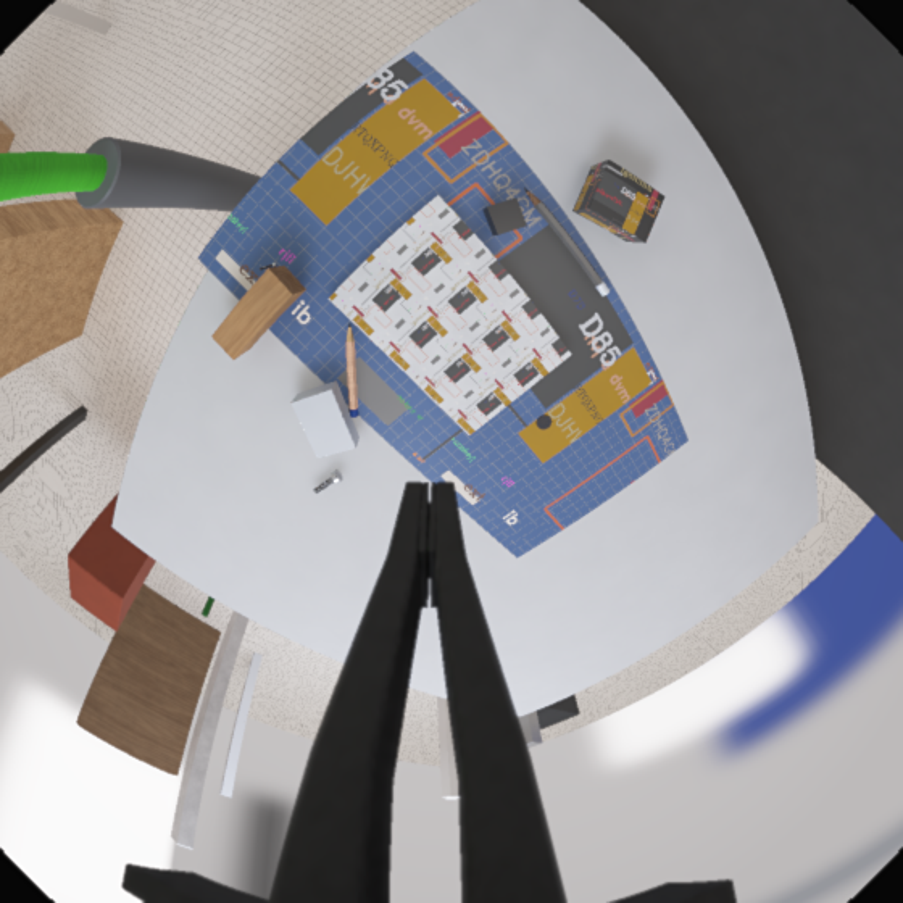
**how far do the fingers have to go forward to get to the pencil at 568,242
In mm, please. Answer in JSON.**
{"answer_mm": 281}

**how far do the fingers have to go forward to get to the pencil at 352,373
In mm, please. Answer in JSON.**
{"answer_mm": 275}

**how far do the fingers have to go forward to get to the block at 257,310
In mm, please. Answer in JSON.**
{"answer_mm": 238}

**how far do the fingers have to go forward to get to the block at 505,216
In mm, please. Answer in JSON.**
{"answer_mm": 260}

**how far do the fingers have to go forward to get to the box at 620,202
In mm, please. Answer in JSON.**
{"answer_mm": 250}

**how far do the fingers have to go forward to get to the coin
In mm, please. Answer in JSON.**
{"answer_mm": 292}

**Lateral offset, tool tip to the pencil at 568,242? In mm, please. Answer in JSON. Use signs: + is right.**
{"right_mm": 124}

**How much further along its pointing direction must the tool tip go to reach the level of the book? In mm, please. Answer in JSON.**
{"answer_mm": 278}

